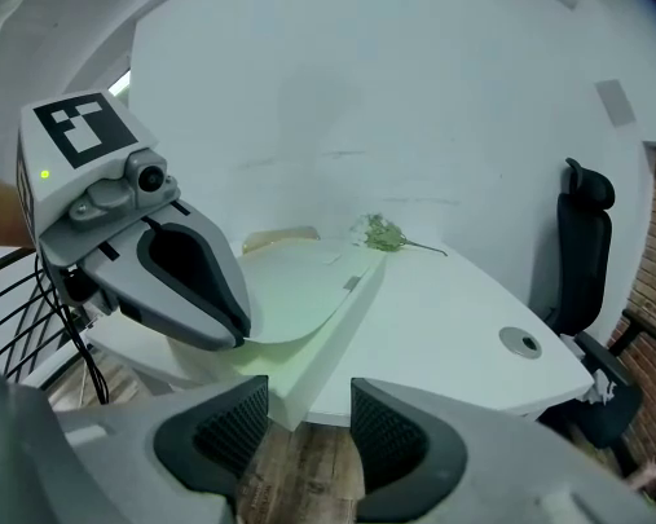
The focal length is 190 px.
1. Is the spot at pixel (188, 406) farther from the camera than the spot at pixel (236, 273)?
Nope.
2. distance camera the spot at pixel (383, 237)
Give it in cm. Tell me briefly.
About 53.0 centimetres.
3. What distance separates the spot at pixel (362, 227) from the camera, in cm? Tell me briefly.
About 54.1 centimetres.
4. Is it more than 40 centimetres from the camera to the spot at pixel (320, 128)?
Yep.
